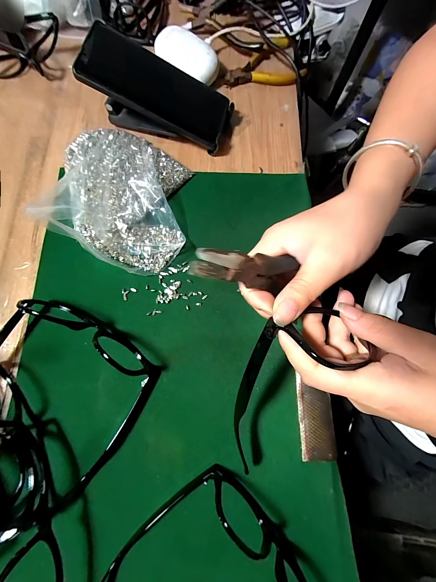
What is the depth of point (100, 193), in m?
0.261
